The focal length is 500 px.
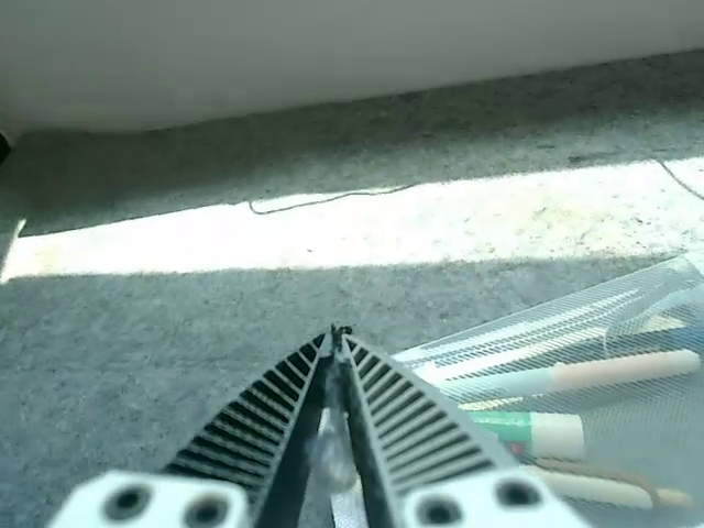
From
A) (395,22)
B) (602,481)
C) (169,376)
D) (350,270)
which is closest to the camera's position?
(602,481)

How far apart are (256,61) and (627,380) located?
1.313ft

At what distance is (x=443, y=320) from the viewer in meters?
0.291

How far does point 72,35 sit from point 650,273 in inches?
20.06

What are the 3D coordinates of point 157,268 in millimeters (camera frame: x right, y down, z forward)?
(-147, 4, 381)

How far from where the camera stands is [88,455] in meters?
0.282

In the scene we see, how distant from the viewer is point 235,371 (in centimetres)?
29.9

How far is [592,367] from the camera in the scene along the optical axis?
25.0 cm

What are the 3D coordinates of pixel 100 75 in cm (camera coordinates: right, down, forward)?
(-24.3, -18.3, 48.6)

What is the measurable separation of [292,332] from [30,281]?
0.245m

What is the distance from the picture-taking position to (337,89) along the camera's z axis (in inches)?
18.99

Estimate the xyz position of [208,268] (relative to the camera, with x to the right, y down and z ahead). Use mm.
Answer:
(-105, 4, 368)

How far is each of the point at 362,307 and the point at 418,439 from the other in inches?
8.64

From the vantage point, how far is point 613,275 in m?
0.286

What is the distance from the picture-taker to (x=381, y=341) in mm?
290

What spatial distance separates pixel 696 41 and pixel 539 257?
0.286m

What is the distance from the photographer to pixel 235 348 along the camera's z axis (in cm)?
31.1

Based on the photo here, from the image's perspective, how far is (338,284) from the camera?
32.9 centimetres

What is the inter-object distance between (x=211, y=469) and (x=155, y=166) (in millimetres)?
454

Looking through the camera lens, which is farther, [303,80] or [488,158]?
[303,80]

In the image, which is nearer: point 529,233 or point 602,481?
point 602,481

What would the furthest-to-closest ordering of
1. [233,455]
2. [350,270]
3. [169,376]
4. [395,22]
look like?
[395,22]
[350,270]
[169,376]
[233,455]

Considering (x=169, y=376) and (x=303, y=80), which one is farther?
(x=303, y=80)
